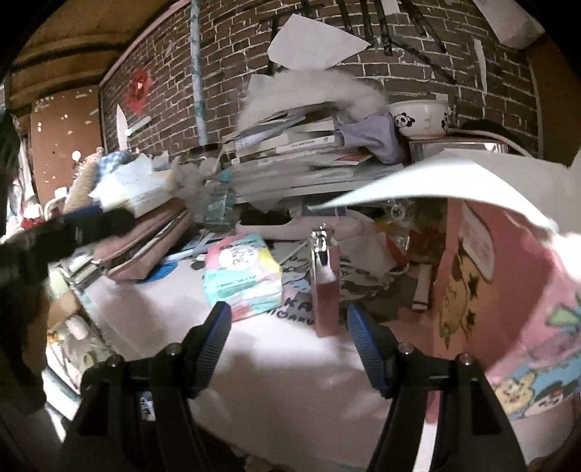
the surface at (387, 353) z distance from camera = 7.4 cm
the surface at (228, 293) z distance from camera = 17.6 cm
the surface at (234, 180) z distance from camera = 40.6 cm
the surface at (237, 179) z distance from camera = 40.8 cm
